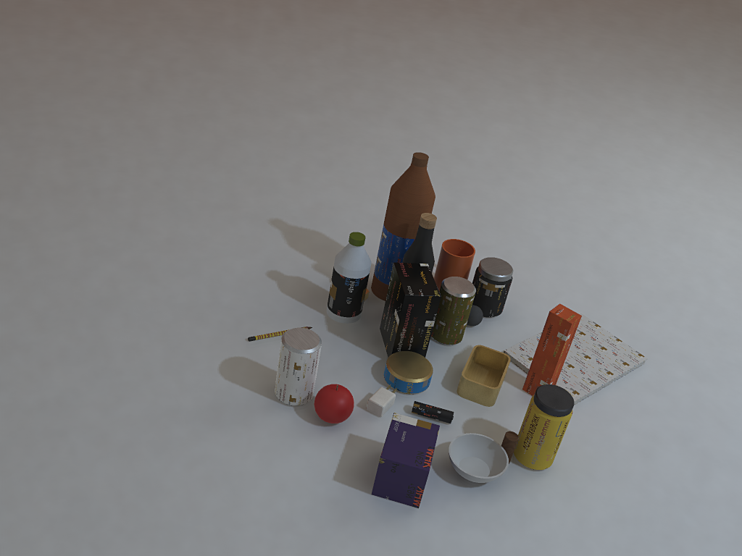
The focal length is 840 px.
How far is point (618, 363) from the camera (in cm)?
164.0
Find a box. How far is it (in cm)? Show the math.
Location: (409, 308)
Opposite edges: (402, 350), (420, 263)
Span in pixels = √((420 - 402)² + (350 - 263)²) = 89 px
Physical span ≈ 16.3 cm
Distance from the camera = focal length × physical span / span in pixels = 840 × 16.3 / 89 = 153.8 cm
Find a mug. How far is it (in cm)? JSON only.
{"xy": [454, 260], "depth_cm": 168.7}
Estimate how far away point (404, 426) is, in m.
1.30
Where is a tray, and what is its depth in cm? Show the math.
Location: (483, 376)
Opposite edges: (464, 368), (502, 382)
Span in pixels = √((502 - 464)² + (382 - 368)²) = 40 px
Physical span ≈ 7.4 cm
Distance from the camera = focal length × physical span / span in pixels = 840 × 7.4 / 40 = 155.4 cm
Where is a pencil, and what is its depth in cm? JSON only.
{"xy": [270, 335], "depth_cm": 154.8}
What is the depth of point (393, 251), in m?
1.65
